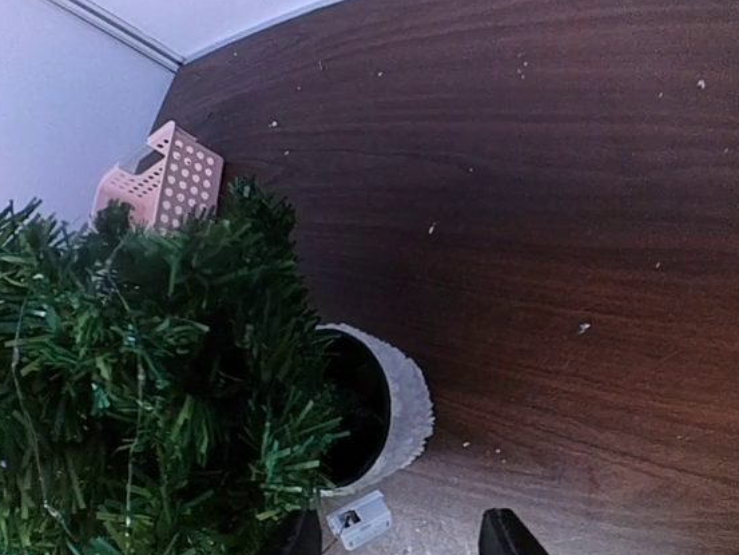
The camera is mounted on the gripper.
> Let me know the depth of the surface at 123,306.
a. 0.07 m b. 0.11 m c. 0.19 m
b
> Range to the surface at 418,131?
a. 0.57 m b. 0.36 m c. 1.48 m d. 0.92 m
b
> Depth reading at the surface at 325,171?
a. 0.80 m b. 1.58 m c. 0.41 m d. 0.21 m
c
> Work out how far the surface at 624,209 is from the camera's viewpoint.
a. 0.36 m b. 0.17 m c. 0.25 m d. 0.52 m
c
> How far do you reckon the surface at 418,131 is from the surface at 325,171?
a. 0.03 m b. 0.04 m c. 0.10 m d. 0.06 m
c
> From the surface at 123,306, how far is the surface at 624,209?
a. 0.56 m b. 0.27 m c. 0.13 m
b
